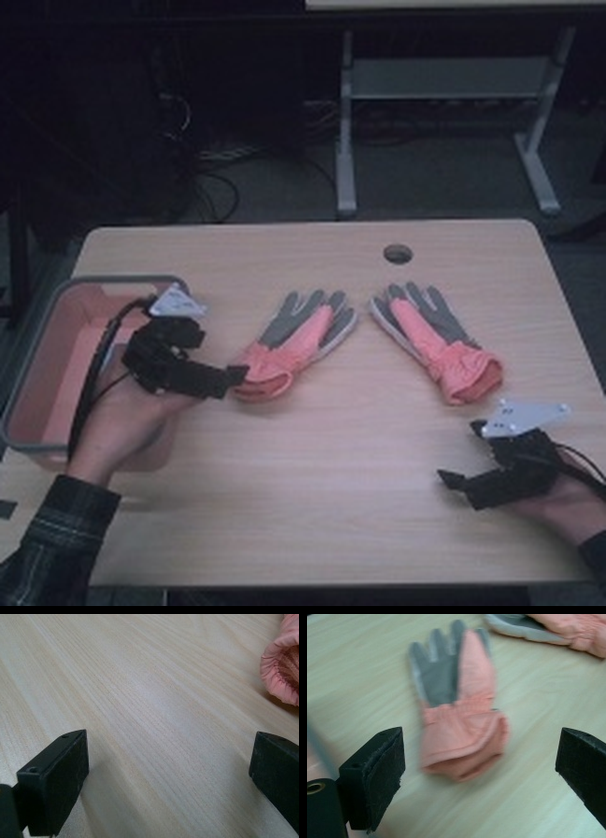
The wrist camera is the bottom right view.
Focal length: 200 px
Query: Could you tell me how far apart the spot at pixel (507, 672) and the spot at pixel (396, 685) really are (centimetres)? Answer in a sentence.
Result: The spot at pixel (507, 672) and the spot at pixel (396, 685) sit about 16 centimetres from each other.
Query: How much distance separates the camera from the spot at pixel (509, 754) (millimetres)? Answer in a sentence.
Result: The camera sees the spot at pixel (509, 754) at a depth of 233 millimetres.
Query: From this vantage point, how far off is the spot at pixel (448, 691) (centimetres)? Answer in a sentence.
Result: From the lens, the spot at pixel (448, 691) is about 23 centimetres away.
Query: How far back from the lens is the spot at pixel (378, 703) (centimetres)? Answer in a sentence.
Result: The spot at pixel (378, 703) is at a depth of 26 centimetres.
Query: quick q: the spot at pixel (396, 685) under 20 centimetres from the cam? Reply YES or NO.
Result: NO
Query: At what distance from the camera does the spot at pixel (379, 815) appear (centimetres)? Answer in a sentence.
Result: The spot at pixel (379, 815) is at a depth of 7 centimetres.
